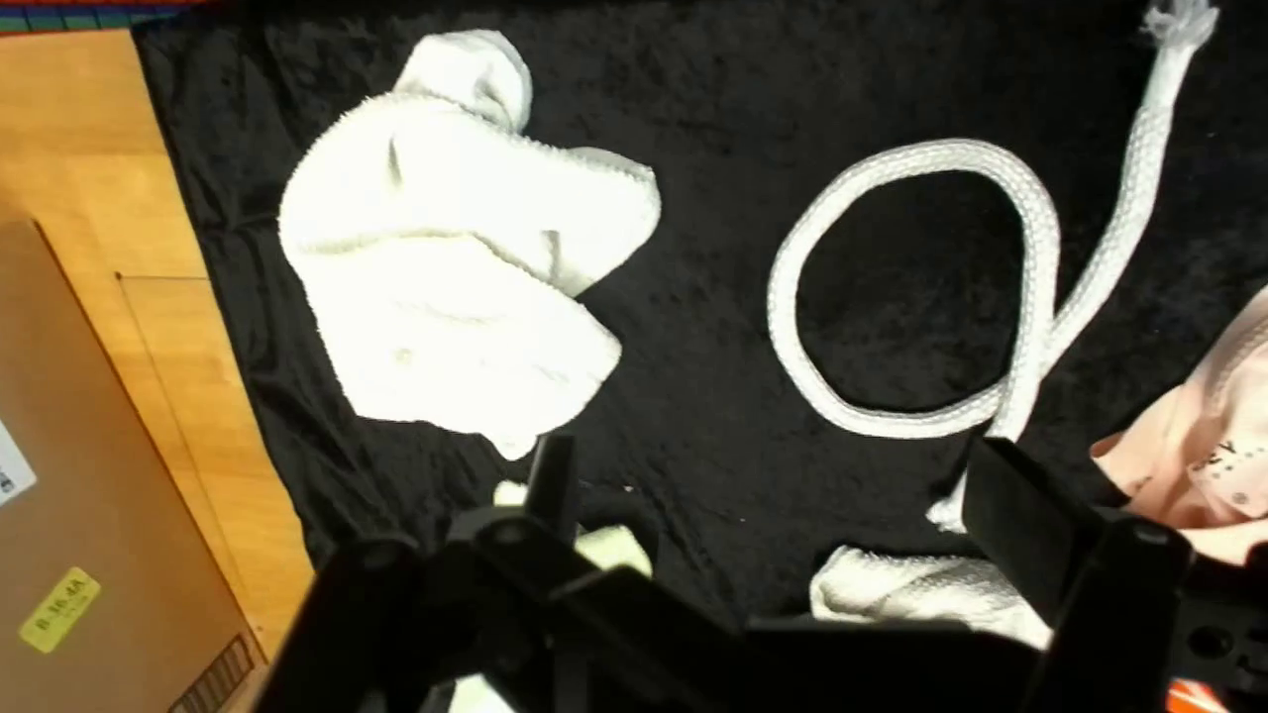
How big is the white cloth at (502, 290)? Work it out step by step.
Physical span ~ 17.8 cm
Edge pixels: (327, 130), (603, 382)
Span in pixels = sqrt((603 - 327)**2 + (382 - 130)**2) = 374 px
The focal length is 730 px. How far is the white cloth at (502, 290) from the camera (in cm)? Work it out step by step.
Depth = focal length * physical span / span in pixels = 730 * 17.8 / 374 = 34.7 cm
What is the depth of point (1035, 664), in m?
0.080
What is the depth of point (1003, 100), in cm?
30.9
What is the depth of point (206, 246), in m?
0.437
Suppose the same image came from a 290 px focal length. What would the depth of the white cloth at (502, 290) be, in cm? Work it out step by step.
Depth = focal length * physical span / span in pixels = 290 * 17.8 / 374 = 13.8 cm
